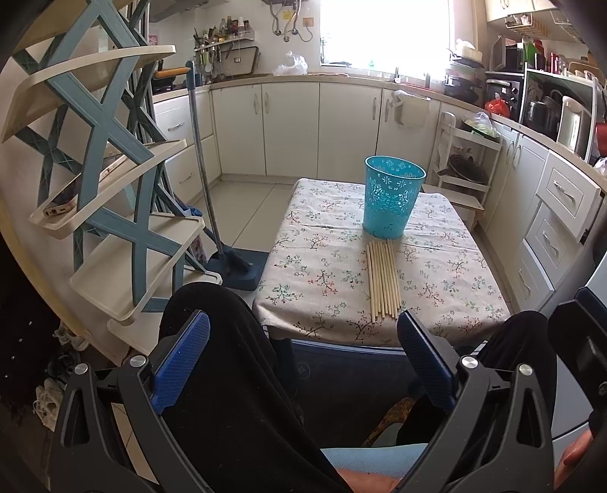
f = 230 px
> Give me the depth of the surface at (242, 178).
Approx. 1703 millimetres
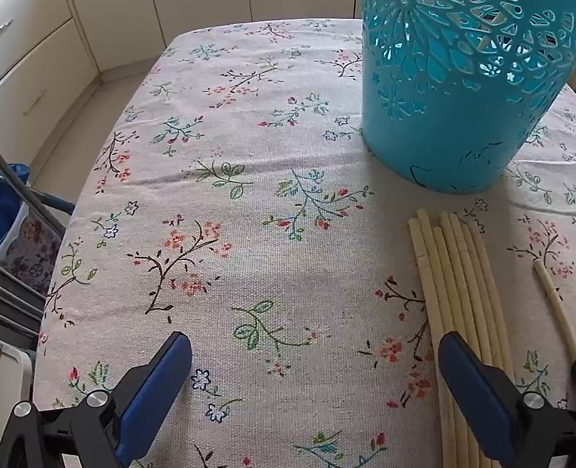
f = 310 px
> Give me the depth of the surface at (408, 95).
Approx. 124 millimetres
